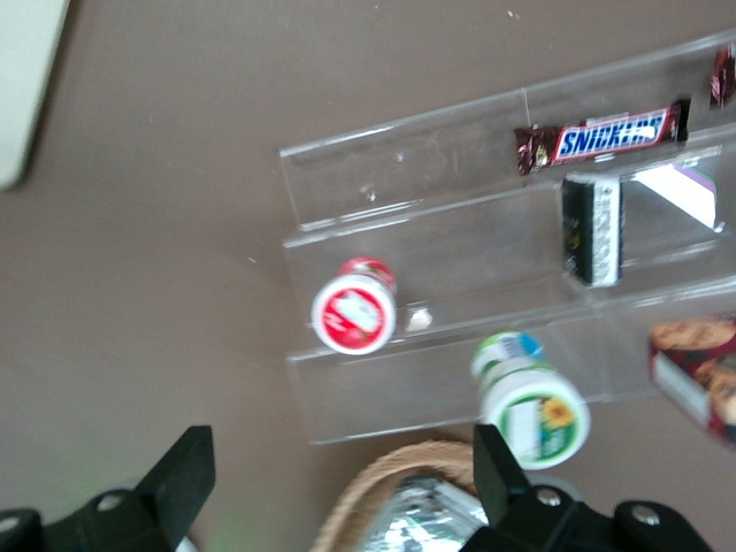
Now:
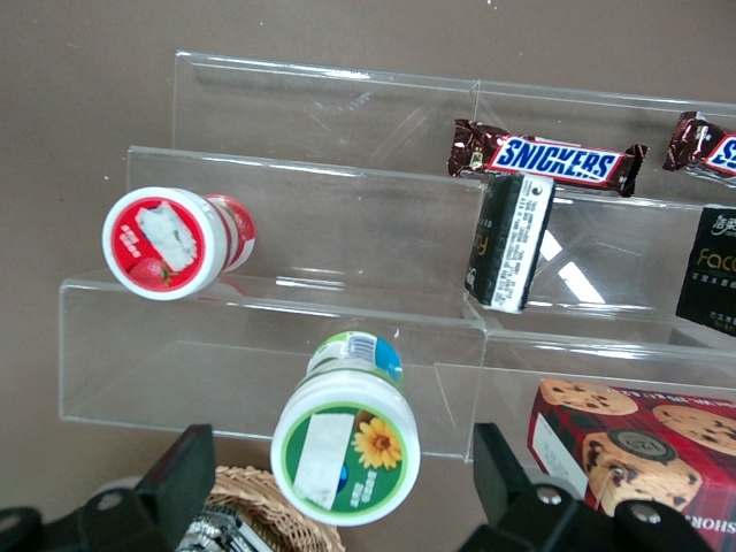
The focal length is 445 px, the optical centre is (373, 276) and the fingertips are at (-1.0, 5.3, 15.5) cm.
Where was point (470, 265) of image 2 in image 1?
[566, 252]
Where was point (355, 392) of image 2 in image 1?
[531, 387]
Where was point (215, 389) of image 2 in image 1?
[412, 398]
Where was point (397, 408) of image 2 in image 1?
[562, 388]
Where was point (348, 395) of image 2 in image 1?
[527, 390]
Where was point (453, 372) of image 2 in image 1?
[579, 338]
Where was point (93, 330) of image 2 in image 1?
[319, 383]
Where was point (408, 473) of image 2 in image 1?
[580, 426]
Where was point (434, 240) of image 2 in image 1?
[529, 239]
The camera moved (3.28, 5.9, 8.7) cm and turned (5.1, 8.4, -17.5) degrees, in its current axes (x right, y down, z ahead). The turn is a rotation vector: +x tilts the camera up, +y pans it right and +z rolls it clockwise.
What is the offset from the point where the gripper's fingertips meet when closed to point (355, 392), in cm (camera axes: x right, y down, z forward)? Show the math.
In image 1: (531, 387)
Lens distortion: small
Without the rotation = (531, 387) rotated by (-5.1, -8.4, 17.5) degrees = (419, 458)
Disparity in y = 458 - 392 = 66 px
Pixels from centre = 458 - 276 = 182 px
Depth = (focal length × move down - pixels from centre × move ahead) / disparity = (445 × 5.9 - 182 × 8.7) / 66 = (2625.5 - 1583.4) / 66 = 1042.1 / 66 = 15.8 cm
Right of the camera = (x - centre x) × depth / focal length = (355 - 373) × 15.8 / 445 = -0.6 cm
Down from the camera = (y - centre y) × depth / focal length = (392 - 276) × 15.8 / 445 = 4.1 cm
Offset = (right, down, depth) - fingertips = (-0.6, 4.1, 15.8) - (-1.0, 5.3, 15.5) = (0.4, -1.2, 0.3) cm
Between the fingers? maybe
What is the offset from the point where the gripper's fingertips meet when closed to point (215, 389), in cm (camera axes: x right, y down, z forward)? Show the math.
In image 1: (412, 398)
Lens distortion: small
Without the rotation = (412, 398) rotated by (-5.1, -8.4, 17.5) degrees = (302, 438)
Disparity in x = 302 - 215 = 87 px
Pixels from centre = 302 - 373 = -71 px
Depth = (focal length × move right - pixels from centre × move ahead) / disparity = (445 × 3.28 - (-71) × 8.7) / 87 = (1459.6 - (-617.7)) / 87 = 2077.3 / 87 = 23.9 cm
Right of the camera = (x - centre x) × depth / focal length = (215 - 373) × 23.9 / 445 = -8.5 cm
Down from the camera = (y - centre y) × depth / focal length = (389 - 276) × 23.9 / 445 = 6.1 cm
Offset = (right, down, depth) - fingertips = (-8.5, 6.1, 23.9) - (-1.0, 5.3, 15.5) = (-7.5, 0.8, 8.4) cm
Between the fingers? no
